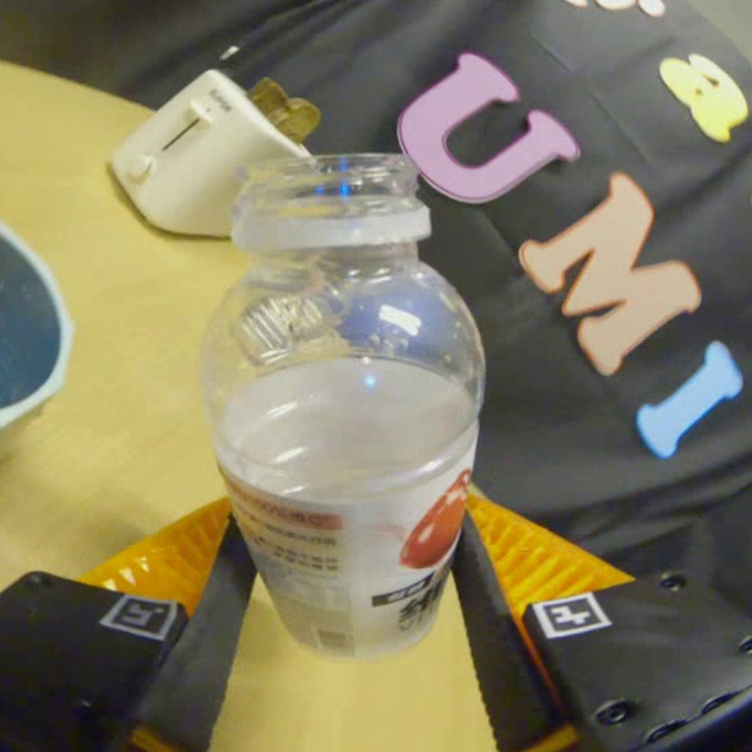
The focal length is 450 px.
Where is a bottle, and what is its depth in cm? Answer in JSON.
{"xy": [344, 362], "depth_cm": 8.3}
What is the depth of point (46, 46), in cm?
45.2
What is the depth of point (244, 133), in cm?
35.5
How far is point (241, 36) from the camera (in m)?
0.72
